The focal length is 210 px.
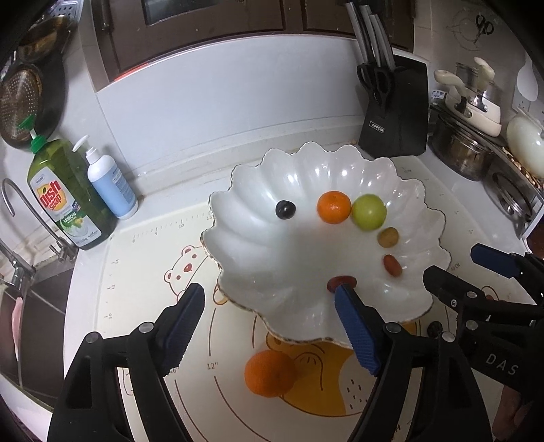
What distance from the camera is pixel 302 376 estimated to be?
0.170m

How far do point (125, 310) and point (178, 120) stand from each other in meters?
0.326

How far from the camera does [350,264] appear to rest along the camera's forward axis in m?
0.238

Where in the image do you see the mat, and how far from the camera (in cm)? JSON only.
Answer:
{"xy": [153, 272], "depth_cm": 26.6}

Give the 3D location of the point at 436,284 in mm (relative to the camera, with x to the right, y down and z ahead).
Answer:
(110, 35, 102)

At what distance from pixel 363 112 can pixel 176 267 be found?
501 millimetres

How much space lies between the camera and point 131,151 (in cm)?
31.9

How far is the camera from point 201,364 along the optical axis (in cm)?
18.5

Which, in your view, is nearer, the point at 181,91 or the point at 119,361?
the point at 119,361

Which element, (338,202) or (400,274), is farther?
(338,202)

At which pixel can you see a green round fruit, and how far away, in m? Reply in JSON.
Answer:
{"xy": [368, 213], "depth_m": 0.244}

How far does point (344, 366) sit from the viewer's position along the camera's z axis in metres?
0.171

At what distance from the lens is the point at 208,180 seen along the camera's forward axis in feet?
1.273

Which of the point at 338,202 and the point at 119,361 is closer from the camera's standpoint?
the point at 119,361

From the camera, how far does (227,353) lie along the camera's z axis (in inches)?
7.60

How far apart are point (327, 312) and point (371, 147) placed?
0.355 meters

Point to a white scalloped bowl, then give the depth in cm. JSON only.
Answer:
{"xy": [258, 245], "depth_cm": 26.2}

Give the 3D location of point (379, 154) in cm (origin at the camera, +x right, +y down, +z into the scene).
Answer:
(22.7, -15.6, 36.7)

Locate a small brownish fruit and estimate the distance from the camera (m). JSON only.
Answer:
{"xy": [388, 237], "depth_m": 0.231}

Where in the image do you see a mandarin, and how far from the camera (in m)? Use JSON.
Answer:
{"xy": [333, 207], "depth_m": 0.256}

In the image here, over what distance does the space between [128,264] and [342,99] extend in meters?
0.518

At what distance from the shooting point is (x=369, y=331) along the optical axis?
7.2cm

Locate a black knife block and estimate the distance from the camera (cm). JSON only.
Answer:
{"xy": [394, 112], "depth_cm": 29.0}
